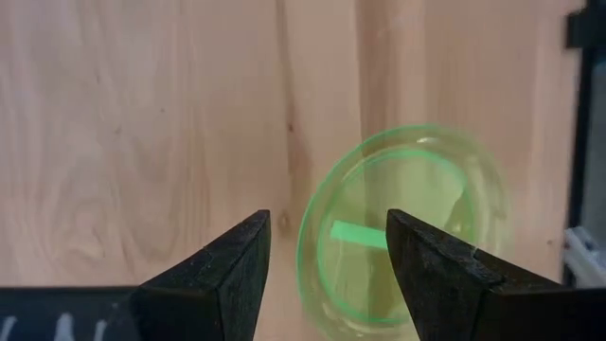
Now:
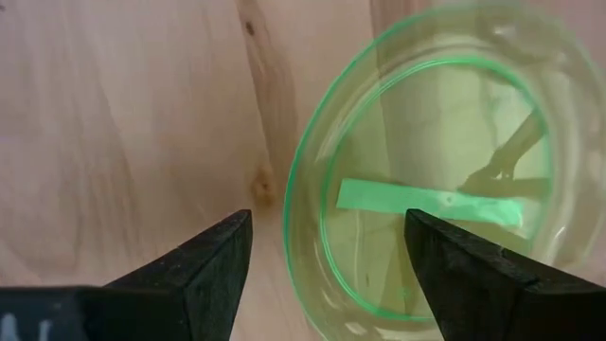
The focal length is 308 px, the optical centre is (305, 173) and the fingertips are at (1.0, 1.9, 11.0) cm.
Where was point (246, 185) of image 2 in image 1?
[275, 218]
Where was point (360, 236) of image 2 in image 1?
[341, 257]
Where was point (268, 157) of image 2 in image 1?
[291, 203]
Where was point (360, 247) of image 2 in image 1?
[341, 264]
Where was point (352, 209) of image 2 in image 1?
[339, 240]
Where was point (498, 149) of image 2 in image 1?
[438, 211]
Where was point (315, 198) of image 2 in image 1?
[316, 230]
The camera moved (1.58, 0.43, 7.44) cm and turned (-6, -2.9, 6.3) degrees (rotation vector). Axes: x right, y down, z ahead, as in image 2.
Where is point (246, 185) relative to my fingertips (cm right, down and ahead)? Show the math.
Same point in image 1: (275, 218)
Lens distortion: small
Without the rotation = (275, 218) rotated by (6, 2.9, -6.3) degrees = (294, 188)
Shift in x = 294 − 246 = 48 px
Pixels from centre = 294 − 305 = -11 px
Depth = (focal length × move right − pixels from centre × move ahead) ÷ shift = (308 × 1.58 − (-11) × 7.44) ÷ 48 = (486.64 − (-81.84)) ÷ 48 = 568.48 ÷ 48 = 11.8 cm
Right of the camera = (x − centre x) × depth ÷ focal length = (246 − 305) × 11.8 ÷ 308 = -2.3 cm
Down from the camera = (y − centre y) × depth ÷ focal length = (185 − 173) × 11.8 ÷ 308 = 0.5 cm
From the fingertips = (right, down, depth) − fingertips = (-2.3, 0.5, 11.8) − (1.0, 1.9, 11.0) = (-3.3, -1.4, 0.8) cm
Between the fingers? maybe
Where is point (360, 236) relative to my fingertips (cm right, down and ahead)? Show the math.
Same point in image 1: (341, 257)
Lens distortion: small
Without the rotation = (341, 257) rotated by (6, 2.9, -6.3) degrees = (363, 219)
Shift in y = 219 − 236 = -17 px
Pixels from centre = 219 − 173 = 46 px
Depth = (focal length × move down − pixels from centre × move ahead) ÷ shift = (308 × 0.43 − 46 × 7.44) ÷ (-17) = (132.44 − 342.24) ÷ (-17) = -209.8 ÷ (-17) = 12.3 cm
Right of the camera = (x − centre x) × depth ÷ focal length = (360 − 305) × 12.3 ÷ 308 = 2.2 cm
Down from the camera = (y − centre y) × depth ÷ focal length = (236 − 173) × 12.3 ÷ 308 = 2.5 cm
From the fingertips = (right, down, depth) − fingertips = (2.2, 2.5, 12.3) − (1.0, 1.9, 11.0) = (1.2, 0.6, 1.3) cm
Between the fingers? maybe
